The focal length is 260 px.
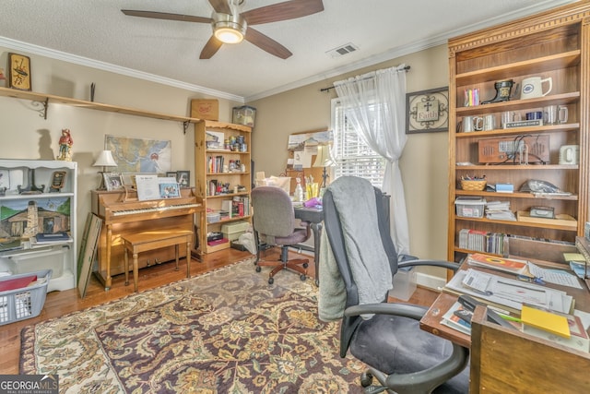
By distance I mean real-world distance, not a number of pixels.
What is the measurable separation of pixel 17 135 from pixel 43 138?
19 cm

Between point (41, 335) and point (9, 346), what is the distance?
0.52ft

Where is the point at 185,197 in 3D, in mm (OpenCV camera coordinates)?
(-1441, 0, 3426)

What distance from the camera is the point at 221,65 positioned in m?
3.11

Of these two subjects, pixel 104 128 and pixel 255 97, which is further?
pixel 255 97

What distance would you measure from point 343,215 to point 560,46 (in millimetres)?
2360

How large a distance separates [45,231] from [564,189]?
474cm

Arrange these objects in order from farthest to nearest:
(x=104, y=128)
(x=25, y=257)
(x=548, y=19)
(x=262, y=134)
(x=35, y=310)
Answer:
1. (x=262, y=134)
2. (x=104, y=128)
3. (x=25, y=257)
4. (x=35, y=310)
5. (x=548, y=19)

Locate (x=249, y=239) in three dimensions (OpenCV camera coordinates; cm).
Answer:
(-67, 62, 382)

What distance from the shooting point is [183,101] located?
3826 mm

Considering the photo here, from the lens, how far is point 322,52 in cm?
277

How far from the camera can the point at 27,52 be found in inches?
103

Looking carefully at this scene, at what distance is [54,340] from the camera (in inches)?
71.7

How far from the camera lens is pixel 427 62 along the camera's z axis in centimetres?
260

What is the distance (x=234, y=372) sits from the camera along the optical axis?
1560 millimetres

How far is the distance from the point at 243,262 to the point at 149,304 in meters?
1.24

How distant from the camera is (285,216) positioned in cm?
268

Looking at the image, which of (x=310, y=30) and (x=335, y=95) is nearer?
(x=310, y=30)

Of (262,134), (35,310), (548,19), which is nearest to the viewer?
(548,19)

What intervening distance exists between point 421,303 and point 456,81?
2.01 metres

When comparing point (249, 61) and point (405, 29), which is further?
point (249, 61)

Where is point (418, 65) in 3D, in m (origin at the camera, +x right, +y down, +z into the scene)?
(1.26, -1.35, 2.65)

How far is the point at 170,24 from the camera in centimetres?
225
